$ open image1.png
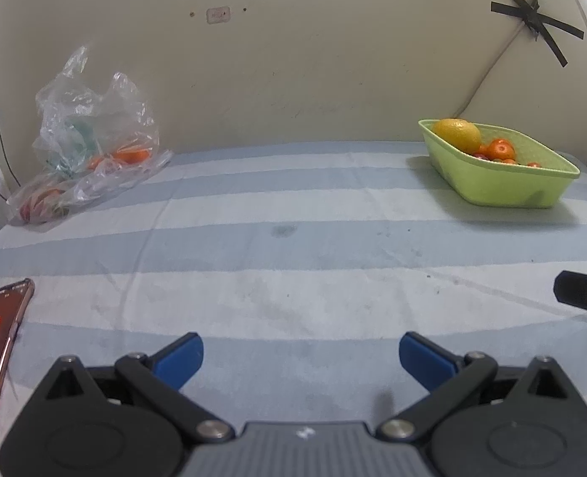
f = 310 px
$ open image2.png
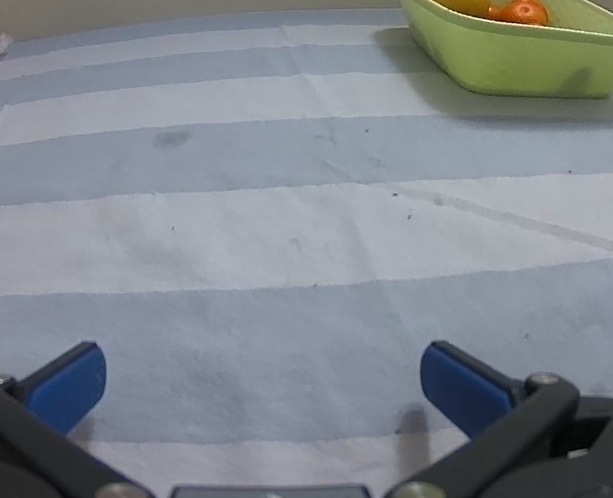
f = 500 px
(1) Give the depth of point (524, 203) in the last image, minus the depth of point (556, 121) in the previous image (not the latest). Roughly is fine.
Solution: -19 cm.
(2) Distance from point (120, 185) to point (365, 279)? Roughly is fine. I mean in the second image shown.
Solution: 13 cm.
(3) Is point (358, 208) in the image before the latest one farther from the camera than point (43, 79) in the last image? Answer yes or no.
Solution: No.
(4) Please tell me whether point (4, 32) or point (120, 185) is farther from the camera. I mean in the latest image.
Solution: Point (4, 32).
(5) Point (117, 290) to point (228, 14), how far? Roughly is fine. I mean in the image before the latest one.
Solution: 39 cm.
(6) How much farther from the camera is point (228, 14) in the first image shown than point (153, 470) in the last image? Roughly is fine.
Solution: 22 cm.
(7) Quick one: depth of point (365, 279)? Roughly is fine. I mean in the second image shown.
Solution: 19 cm.
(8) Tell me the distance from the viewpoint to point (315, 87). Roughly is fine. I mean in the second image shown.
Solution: 31 cm.
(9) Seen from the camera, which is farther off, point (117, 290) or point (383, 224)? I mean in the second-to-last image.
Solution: Point (383, 224).
